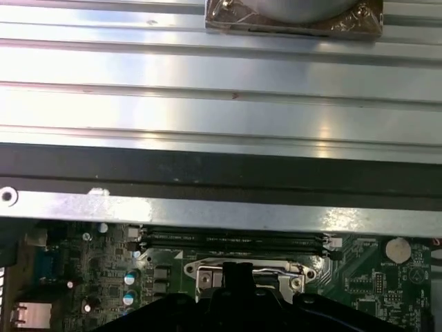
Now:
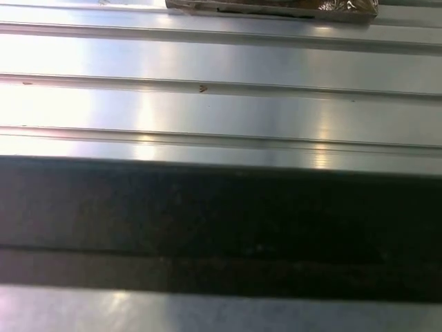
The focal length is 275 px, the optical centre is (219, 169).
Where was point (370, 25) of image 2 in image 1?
[376, 43]
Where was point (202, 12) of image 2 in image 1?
[236, 31]
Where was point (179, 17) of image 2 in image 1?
[216, 36]
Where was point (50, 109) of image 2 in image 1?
[108, 113]
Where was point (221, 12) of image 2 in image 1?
[252, 31]
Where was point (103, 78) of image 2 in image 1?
[152, 87]
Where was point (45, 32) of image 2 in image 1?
[103, 48]
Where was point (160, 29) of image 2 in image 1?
[199, 46]
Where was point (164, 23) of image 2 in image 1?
[202, 40]
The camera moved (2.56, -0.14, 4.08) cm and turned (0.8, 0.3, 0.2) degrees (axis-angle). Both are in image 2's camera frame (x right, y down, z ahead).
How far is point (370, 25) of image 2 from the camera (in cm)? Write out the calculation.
Same point in image 1: (376, 43)
Lens distortion: small
With the camera's turn undone = (376, 43) rotated by (-0.8, -0.3, -0.2) degrees = (373, 47)
Disparity in y = 47 - 25 = 22 px
Pixels from centre = 47 - 169 = -122 px
Depth = (focal length × move down - pixels from centre × move ahead) / disparity = (275 × (-0.14) - (-122) × 4.08) / 22 = (-38.5 - (-497.76)) / 22 = 459.26 / 22 = 20.9 cm
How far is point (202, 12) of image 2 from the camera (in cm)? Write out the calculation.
Same point in image 1: (236, 31)
Lens distortion: small
With the camera's turn undone = (236, 31) rotated by (-0.8, -0.3, -0.2) degrees = (234, 36)
Disparity in x = 234 - 202 = 32 px
Pixels from centre = 234 - 219 = 15 px
Depth = (focal length × move right - pixels from centre × move ahead) / disparity = (275 × 2.56 - 15 × 4.08) / 32 = (704 - 61.2) / 32 = 642.8 / 32 = 20.1 cm
